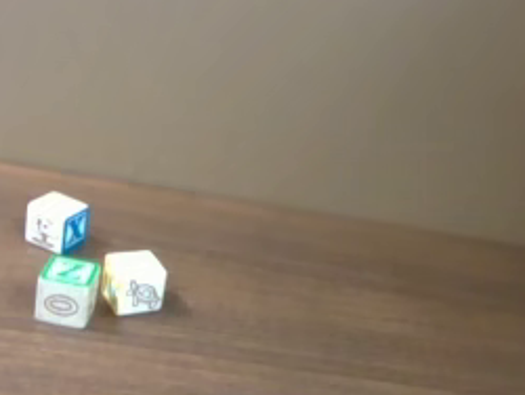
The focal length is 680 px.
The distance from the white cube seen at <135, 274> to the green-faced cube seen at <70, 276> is 0.040 m.
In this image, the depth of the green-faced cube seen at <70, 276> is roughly 0.403 m.
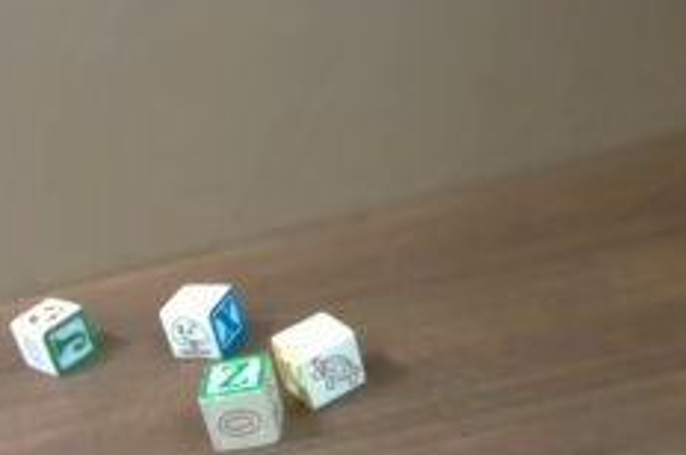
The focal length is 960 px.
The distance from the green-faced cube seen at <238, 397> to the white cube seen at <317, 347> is 0.045 m.
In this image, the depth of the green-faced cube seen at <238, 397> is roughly 0.424 m.
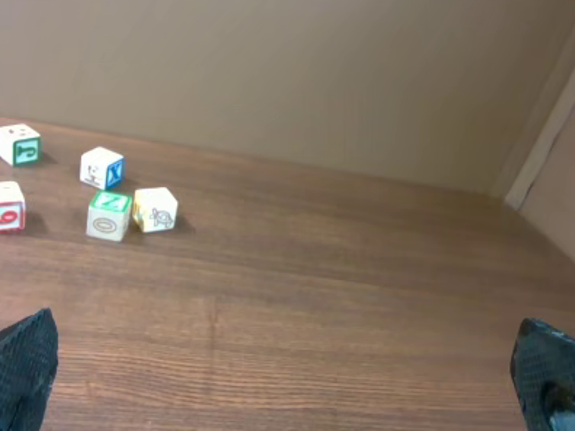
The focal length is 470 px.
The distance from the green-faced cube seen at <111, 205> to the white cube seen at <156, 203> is 0.040 m.
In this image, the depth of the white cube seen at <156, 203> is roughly 0.428 m.
